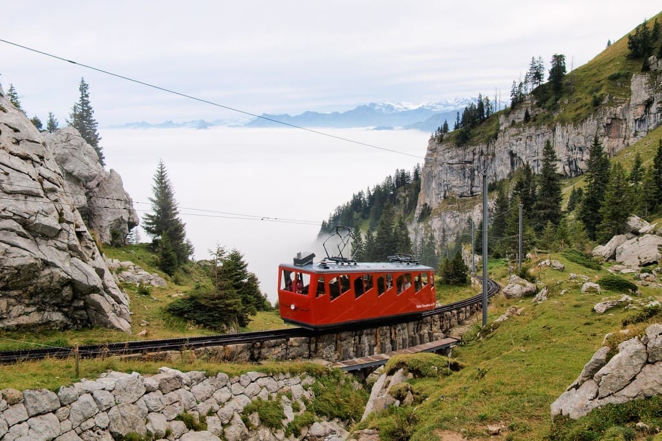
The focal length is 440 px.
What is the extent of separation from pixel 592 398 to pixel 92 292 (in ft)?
66.6

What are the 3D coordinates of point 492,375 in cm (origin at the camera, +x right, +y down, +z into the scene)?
(520, 498, 1409)

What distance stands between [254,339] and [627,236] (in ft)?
125

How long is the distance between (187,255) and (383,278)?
34.2m

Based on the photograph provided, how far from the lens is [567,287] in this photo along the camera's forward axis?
83.0ft

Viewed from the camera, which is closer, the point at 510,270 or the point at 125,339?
the point at 125,339

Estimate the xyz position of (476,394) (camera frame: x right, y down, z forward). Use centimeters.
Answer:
(422, 505, 1274)

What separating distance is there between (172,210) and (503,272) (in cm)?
3684

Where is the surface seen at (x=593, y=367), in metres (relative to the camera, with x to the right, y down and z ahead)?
(5.74, 3.22, 9.58)

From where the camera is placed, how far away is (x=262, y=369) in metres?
16.5

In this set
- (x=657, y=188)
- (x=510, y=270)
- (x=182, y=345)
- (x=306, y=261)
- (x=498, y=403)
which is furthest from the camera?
(x=657, y=188)

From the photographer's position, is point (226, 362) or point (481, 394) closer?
point (481, 394)

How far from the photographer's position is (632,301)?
751 inches

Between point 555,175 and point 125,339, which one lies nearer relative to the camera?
point 125,339

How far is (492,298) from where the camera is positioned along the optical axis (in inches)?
1310

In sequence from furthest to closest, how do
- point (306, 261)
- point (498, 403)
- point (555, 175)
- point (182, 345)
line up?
point (555, 175)
point (306, 261)
point (182, 345)
point (498, 403)

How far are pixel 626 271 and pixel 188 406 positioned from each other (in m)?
30.9

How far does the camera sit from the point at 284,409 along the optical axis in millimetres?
16000

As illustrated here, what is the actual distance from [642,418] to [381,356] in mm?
15207

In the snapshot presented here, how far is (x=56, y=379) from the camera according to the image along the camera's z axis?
12.2 meters

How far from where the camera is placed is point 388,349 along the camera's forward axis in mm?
23766

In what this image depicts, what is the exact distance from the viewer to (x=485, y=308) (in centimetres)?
2450

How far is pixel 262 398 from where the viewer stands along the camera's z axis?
15828 mm
